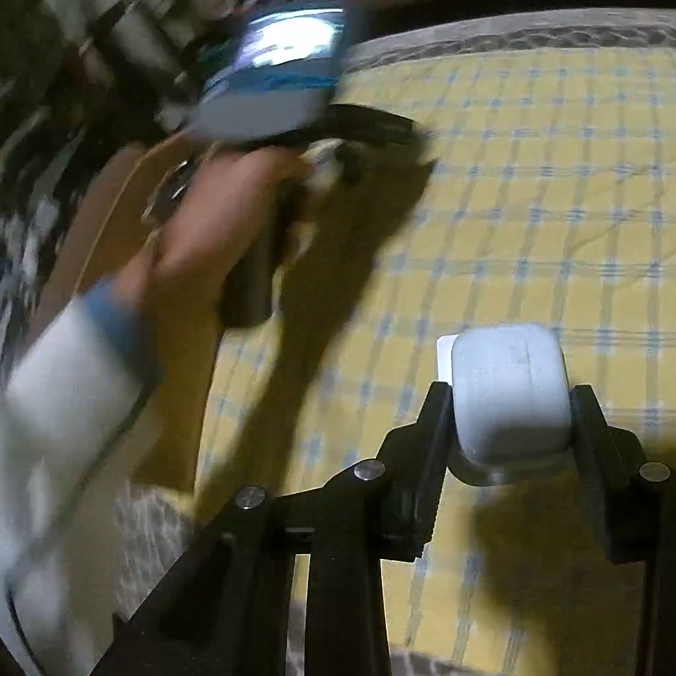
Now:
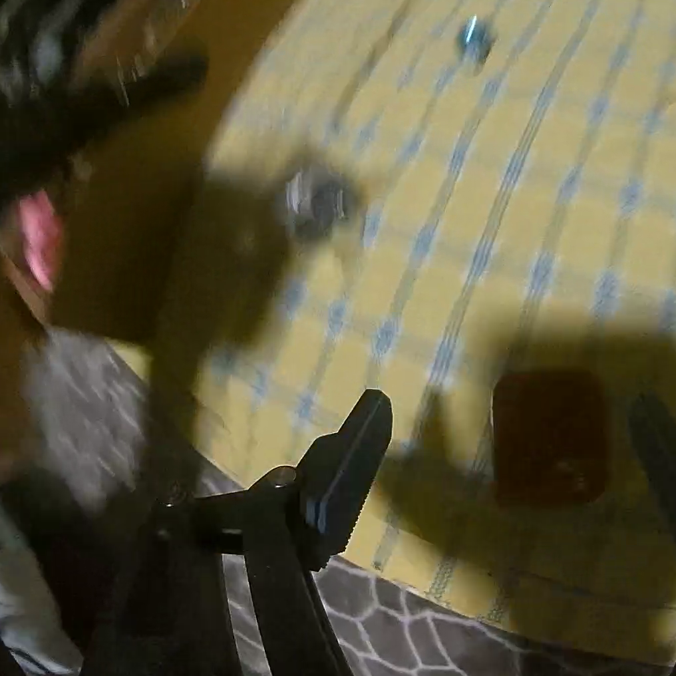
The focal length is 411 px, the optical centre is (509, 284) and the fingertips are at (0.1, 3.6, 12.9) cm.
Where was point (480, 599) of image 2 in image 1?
[493, 656]
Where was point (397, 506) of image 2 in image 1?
[417, 592]
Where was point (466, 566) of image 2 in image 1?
[477, 631]
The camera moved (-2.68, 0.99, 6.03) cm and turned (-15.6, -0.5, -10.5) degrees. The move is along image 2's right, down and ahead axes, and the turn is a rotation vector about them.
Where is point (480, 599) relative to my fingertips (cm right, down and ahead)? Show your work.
In image 1: (493, 656)
Lens distortion: too large to triangulate
Estimated depth: about 14.2 cm
Right of the camera: about -1.3 cm
Down from the camera: about 13.9 cm
From the fingertips = (right, down, depth) - fingertips = (-1.3, 13.9, 14.2) - (0.1, 3.6, 12.9) = (-1.4, 10.3, 1.3) cm
Between the fingers? no
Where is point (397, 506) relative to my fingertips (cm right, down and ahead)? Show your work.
In image 1: (417, 592)
Lens distortion: too large to triangulate
Estimated depth: about 15.8 cm
Right of the camera: about -5.0 cm
Down from the camera: about 9.8 cm
From the fingertips = (right, down, depth) - fingertips = (-5.0, 9.8, 15.8) - (0.1, 3.6, 12.9) = (-5.1, 6.2, 2.9) cm
Between the fingers? no
